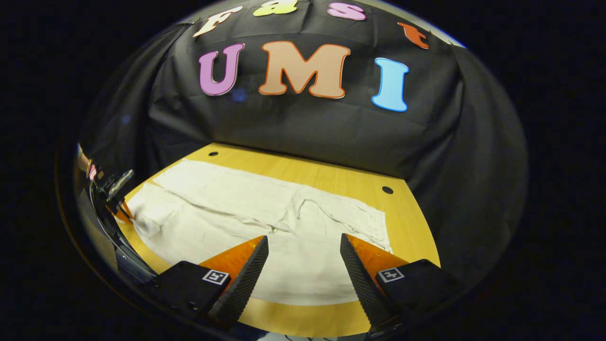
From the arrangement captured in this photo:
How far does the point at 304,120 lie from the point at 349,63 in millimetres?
368

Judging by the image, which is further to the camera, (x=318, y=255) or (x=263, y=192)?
(x=263, y=192)

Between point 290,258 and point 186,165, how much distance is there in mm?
660

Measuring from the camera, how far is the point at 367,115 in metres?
0.569

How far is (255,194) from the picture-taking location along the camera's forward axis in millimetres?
477

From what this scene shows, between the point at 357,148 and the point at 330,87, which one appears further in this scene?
the point at 357,148

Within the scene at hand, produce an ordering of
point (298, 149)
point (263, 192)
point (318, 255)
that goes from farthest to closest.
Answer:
point (298, 149) → point (263, 192) → point (318, 255)

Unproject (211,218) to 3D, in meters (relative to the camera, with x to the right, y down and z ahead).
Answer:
(-0.255, 0.137, 0.353)

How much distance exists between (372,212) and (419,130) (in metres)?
0.510

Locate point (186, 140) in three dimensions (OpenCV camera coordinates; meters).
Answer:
(-0.697, -0.228, 0.692)

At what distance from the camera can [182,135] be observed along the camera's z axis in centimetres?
65.7

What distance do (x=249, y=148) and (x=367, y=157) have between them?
619mm

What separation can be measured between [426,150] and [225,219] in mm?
913

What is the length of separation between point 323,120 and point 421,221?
1.986 feet

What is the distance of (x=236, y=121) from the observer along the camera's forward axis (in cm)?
65.2

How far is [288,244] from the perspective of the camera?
1.069 feet

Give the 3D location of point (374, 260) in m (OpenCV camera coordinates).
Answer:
(0.055, 0.075, 0.090)

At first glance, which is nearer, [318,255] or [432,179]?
[318,255]

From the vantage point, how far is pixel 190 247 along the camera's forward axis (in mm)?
253

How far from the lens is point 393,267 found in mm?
74

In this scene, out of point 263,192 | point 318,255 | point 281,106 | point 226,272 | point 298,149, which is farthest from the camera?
point 298,149

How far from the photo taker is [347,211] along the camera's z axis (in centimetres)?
44.4

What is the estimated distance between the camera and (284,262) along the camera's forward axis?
0.281 m
